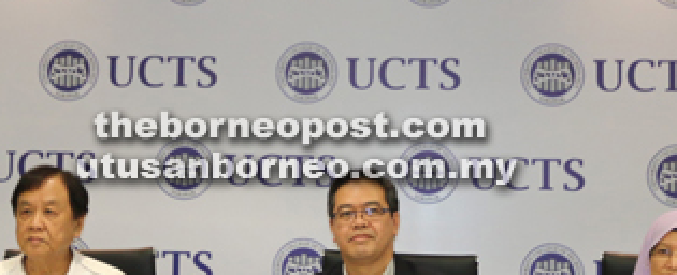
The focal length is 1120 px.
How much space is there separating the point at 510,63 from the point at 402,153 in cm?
53

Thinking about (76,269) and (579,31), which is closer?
(76,269)

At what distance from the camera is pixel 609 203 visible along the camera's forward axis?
13.7ft

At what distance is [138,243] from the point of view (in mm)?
4239

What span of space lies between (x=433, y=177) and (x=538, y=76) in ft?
1.80

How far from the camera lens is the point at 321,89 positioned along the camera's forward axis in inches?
168

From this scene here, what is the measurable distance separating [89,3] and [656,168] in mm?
2254

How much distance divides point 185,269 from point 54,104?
824 mm

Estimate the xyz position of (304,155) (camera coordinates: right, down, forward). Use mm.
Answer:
(-132, 70, 4255)

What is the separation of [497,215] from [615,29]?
84 centimetres

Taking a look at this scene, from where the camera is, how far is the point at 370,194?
293 centimetres

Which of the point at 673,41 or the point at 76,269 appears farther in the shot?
the point at 673,41

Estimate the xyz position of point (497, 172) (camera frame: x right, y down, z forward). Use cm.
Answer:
(60, 13, 421)

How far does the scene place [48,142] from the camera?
4299 millimetres

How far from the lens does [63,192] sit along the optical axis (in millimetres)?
3066

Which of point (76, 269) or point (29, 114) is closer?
point (76, 269)

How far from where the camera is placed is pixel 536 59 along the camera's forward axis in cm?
425

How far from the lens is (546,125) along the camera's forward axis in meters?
4.23

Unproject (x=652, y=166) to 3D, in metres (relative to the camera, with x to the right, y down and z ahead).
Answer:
(1.16, 0.11, 4.19)

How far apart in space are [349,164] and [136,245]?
87 centimetres

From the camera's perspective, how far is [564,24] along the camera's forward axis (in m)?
4.26
